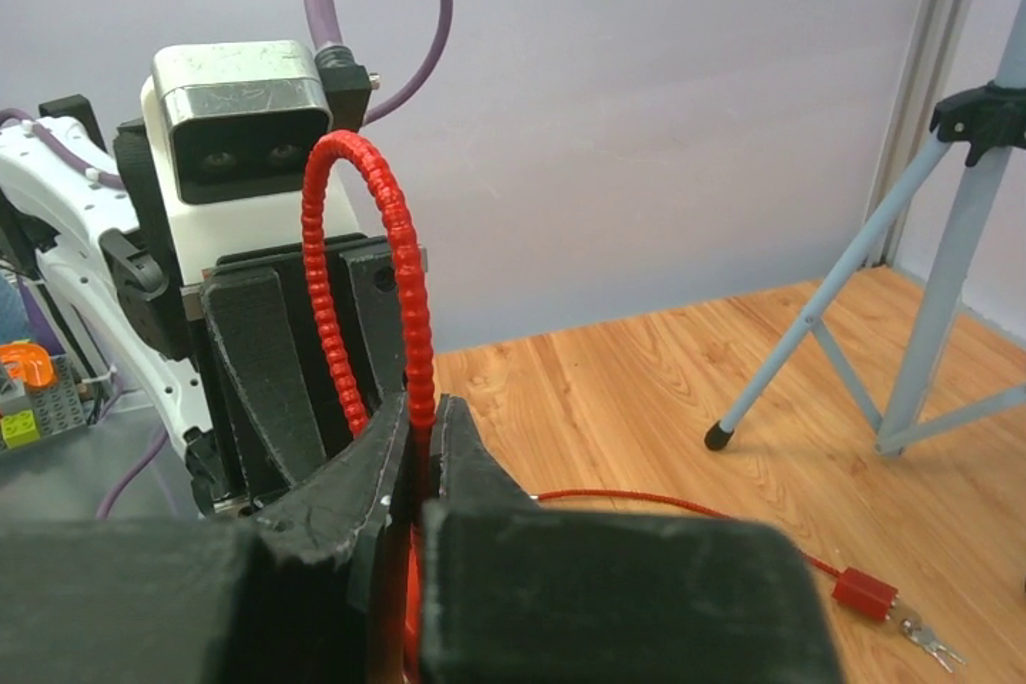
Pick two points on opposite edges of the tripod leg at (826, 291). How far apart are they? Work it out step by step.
Real size ≈ 29.3 cm
Edge pixels: (710, 447), (939, 141)
Size in the image = √((939 − 710)² + (447 − 141)²) = 382 px
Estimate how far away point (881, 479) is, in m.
0.509
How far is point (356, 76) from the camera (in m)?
0.172
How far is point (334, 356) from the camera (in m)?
0.173
